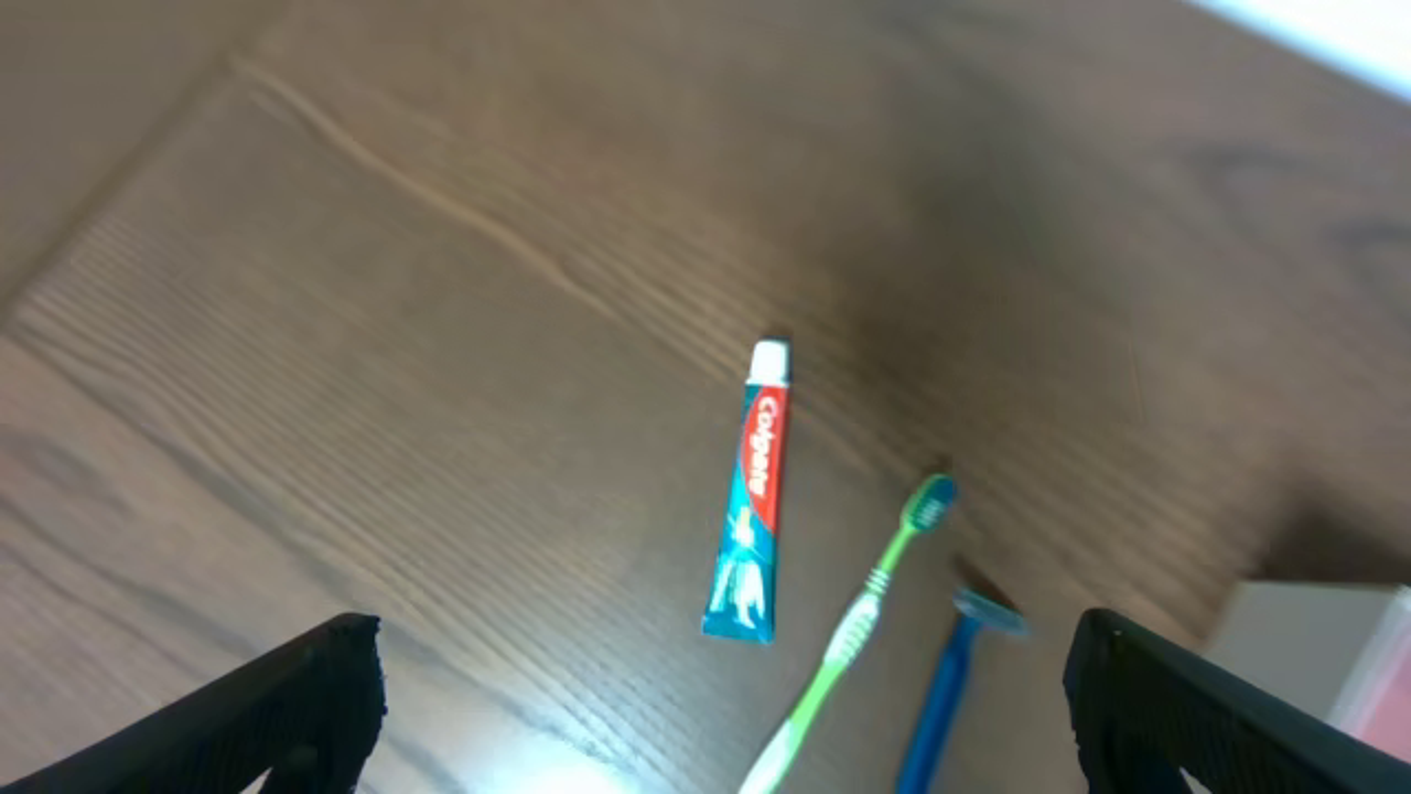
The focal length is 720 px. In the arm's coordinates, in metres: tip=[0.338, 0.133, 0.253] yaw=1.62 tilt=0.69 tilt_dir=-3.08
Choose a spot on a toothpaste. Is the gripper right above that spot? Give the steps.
Toothpaste: pixel (737, 618)
Going straight down, the gripper lands at: (710, 592)
Error right in the image: about 0.012 m
Error up in the image: about -0.012 m
Image right, in the arm's axes = (cos(yaw), sin(yaw)) = (cos(1.62), sin(1.62)) = (-0.049, 0.999)
Image up, in the arm's axes = (-sin(yaw), cos(yaw)) = (-0.999, -0.049)
Move = error right * image right + error up * image up = 0.012 * (-0.049, 0.999) + (-0.012) * (-0.999, -0.049) = (0.011, 0.013) m
Goal = tip + move = (0.338, 0.133) + (0.011, 0.013) = (0.349, 0.146) m
Length of the move = sqrt(0.011^2 + 0.013^2) = 0.017 m
Lined up (within 0.02 m)? 0.017 < 0.02, so yes
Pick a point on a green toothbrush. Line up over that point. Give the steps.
Green toothbrush: pixel (933, 497)
Going straight down, the gripper lands at: (710, 592)
Error right in the image: about 0.110 m
Error up in the image: about 0.048 m
Image right, in the arm's axes = (cos(yaw), sin(yaw)) = (cos(1.62), sin(1.62)) = (-0.049, 0.999)
Image up, in the arm's axes = (-sin(yaw), cos(yaw)) = (-0.999, -0.049)
Move = error right * image right + error up * image up = 0.110 * (-0.049, 0.999) + 0.048 * (-0.999, -0.049) = (-0.053, 0.108) m
Goal = tip + move = (0.338, 0.133) + (-0.053, 0.108) = (0.285, 0.241) m
Length of the move = sqrt((-0.053)^2 + 0.108^2) = 0.120 m
Lined up to begin with (within 0.02 m)? 0.120 >= 0.02, so no
